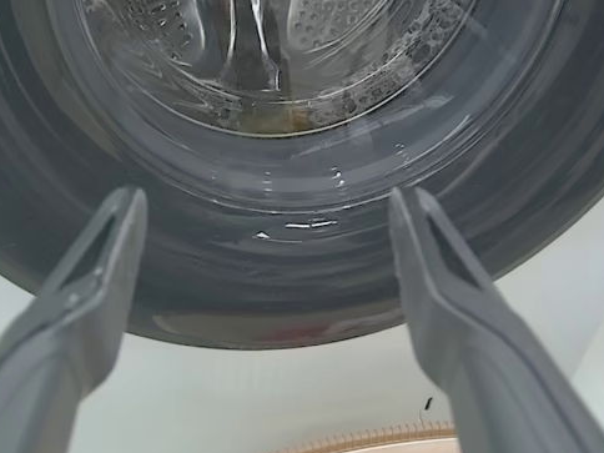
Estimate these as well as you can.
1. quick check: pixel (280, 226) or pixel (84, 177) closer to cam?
Pixel (84, 177) is in front.
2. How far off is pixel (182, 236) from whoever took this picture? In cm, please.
It's 40.4 cm away.
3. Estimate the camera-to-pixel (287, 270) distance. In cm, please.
Pixel (287, 270) sits about 43.3 cm away.
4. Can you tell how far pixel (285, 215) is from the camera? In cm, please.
Pixel (285, 215) sits about 42.6 cm away.
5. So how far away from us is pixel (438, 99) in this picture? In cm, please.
Its depth is about 42.4 cm.
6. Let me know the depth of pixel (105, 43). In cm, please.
35.2 cm or so.
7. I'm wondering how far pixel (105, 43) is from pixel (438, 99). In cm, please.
Around 22.4 cm, point to point.
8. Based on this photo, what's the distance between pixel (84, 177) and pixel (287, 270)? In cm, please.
I get 15.3 cm.
